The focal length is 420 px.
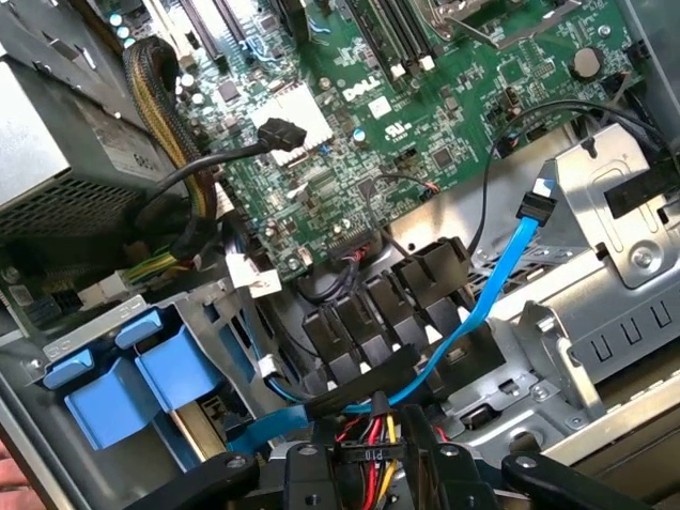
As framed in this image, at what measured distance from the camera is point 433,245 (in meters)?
0.250

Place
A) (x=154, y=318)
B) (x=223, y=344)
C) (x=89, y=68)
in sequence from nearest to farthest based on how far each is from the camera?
(x=154, y=318)
(x=223, y=344)
(x=89, y=68)

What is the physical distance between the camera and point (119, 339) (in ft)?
0.516

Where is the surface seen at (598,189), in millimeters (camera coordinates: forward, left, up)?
(226, -139, 35)

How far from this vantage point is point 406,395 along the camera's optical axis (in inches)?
8.01

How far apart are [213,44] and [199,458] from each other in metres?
0.254

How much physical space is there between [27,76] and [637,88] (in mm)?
381

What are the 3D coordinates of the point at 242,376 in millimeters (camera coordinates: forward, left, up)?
(192, 45, -56)

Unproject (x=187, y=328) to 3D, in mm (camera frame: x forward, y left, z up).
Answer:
(169, 62, -30)

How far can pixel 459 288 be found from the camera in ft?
0.763

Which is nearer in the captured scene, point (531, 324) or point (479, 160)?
point (531, 324)

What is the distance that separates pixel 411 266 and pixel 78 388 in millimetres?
166

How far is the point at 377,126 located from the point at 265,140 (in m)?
0.101

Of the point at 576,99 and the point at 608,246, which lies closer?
the point at 608,246

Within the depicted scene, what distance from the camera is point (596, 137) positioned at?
0.225m

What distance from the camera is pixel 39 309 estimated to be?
17.5cm

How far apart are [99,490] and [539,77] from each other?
0.358 metres

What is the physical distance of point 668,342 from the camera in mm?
239

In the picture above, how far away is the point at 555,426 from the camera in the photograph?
0.187 metres

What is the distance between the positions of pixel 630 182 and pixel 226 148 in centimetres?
24.5

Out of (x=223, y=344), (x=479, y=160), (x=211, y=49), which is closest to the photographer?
(x=223, y=344)

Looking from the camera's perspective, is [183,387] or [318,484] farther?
[183,387]

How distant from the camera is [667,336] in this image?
0.762ft
